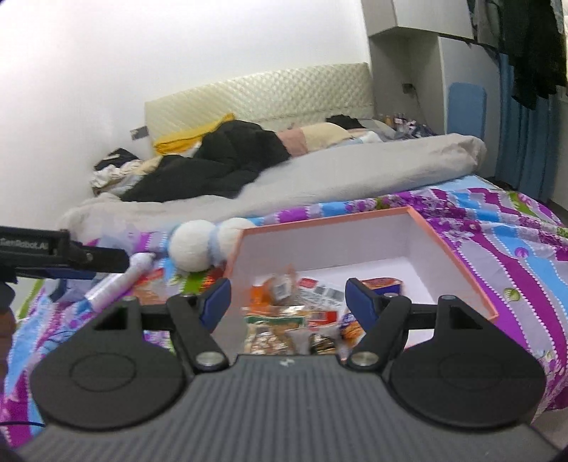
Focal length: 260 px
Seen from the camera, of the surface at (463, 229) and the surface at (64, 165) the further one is the surface at (64, 165).
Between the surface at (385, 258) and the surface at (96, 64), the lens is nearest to the surface at (385, 258).
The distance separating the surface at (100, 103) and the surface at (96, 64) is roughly 0.39 metres.
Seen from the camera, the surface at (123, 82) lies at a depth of 1.68 metres.
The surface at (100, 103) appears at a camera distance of 1.71 metres.
